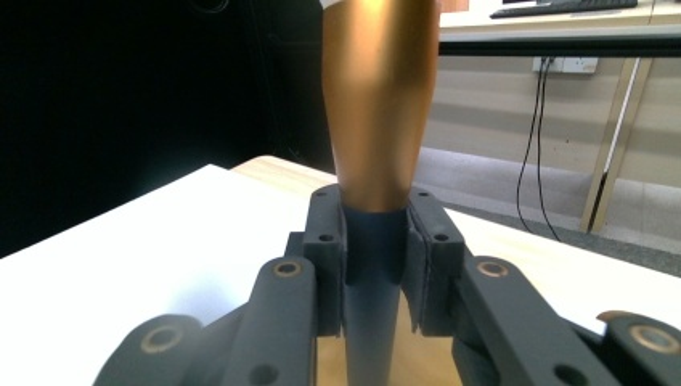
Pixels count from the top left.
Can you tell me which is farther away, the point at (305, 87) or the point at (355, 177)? the point at (305, 87)
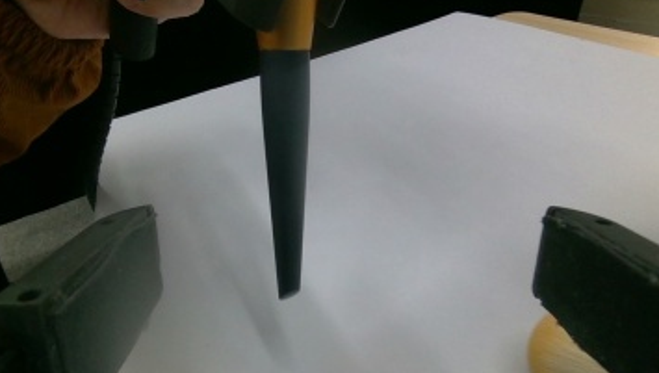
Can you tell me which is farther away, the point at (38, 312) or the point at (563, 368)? the point at (563, 368)
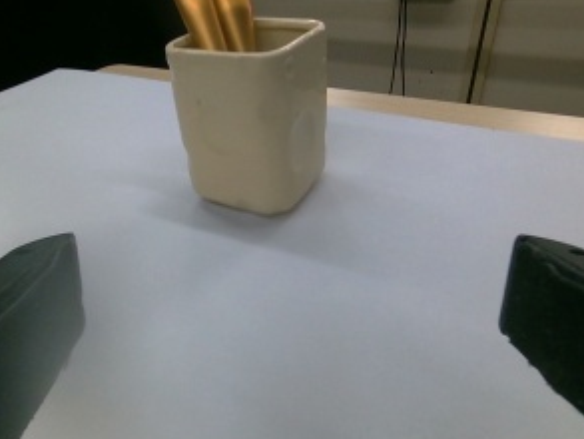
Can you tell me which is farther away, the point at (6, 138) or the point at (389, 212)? the point at (6, 138)
